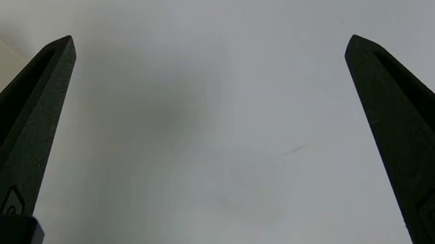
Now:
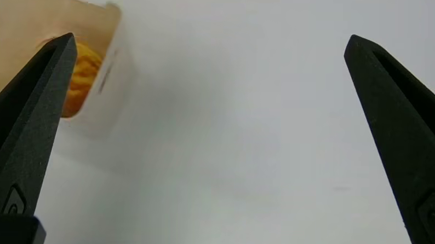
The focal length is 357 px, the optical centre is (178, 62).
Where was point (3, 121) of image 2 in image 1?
on the gripper
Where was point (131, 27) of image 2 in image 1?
[24, 35]
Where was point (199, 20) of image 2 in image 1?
[99, 5]
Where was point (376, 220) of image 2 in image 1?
[342, 168]
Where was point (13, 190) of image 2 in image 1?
on the gripper
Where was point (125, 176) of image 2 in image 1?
[58, 206]
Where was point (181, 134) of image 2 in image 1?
[109, 140]
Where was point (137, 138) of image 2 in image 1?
[61, 158]
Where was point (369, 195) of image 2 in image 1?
[329, 143]
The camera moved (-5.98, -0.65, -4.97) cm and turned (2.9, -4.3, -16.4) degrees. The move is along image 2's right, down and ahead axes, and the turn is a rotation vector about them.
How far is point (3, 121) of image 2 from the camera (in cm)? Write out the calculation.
In image 1: it moves with the camera, so can't triangulate
Depth by eye ≈ 8.3 cm
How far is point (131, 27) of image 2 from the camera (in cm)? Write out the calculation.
In image 1: (24, 35)
Lens distortion: small
With the camera's turn undone = (24, 35) rotated by (-2.9, 4.3, 16.4) degrees = (66, 16)
Parallax in x = 66 - 131 = -65 px
Pixels from centre = 66 - 178 = -112 px
Depth = (focal length * move right - pixels from centre * move ahead) / parallax = (357 * (-5.98) - (-112) * (-4.97)) / (-65) = (-2134.86 - 556.64) / (-65) = -2691.5 / (-65) = 41.4 cm
